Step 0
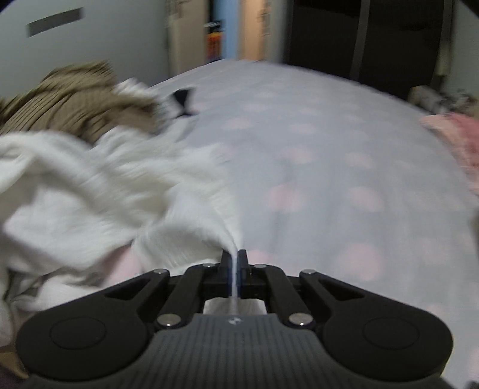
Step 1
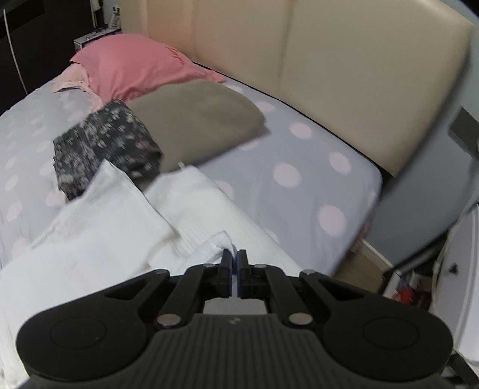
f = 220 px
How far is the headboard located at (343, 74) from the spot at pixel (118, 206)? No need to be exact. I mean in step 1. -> 61 cm
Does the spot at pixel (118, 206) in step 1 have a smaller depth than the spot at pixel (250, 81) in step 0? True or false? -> true
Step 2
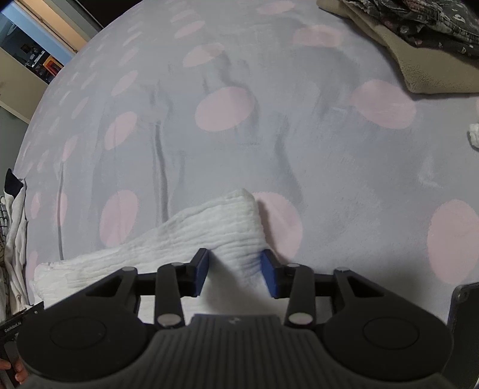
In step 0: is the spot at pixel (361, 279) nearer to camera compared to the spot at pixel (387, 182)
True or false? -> true
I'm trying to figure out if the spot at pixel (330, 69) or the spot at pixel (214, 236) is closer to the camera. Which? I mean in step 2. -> the spot at pixel (214, 236)
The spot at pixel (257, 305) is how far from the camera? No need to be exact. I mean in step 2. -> 14 cm
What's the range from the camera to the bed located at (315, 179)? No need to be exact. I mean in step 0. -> 39 cm
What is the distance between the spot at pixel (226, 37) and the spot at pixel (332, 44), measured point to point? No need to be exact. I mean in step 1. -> 40 cm
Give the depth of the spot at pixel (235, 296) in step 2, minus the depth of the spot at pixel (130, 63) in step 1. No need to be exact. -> -44 cm
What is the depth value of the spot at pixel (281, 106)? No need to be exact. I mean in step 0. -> 64 cm
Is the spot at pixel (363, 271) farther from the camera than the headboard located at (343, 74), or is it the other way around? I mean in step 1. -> the spot at pixel (363, 271)
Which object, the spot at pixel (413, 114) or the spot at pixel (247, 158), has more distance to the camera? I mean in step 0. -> the spot at pixel (413, 114)
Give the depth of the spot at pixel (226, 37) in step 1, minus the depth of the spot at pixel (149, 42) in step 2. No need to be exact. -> 26 cm
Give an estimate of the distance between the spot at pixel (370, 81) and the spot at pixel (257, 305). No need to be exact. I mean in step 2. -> 23 cm
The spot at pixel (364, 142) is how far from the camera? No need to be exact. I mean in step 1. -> 54 cm
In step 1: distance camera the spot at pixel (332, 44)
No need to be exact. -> 43 cm
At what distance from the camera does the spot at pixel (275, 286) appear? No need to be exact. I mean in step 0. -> 8 cm
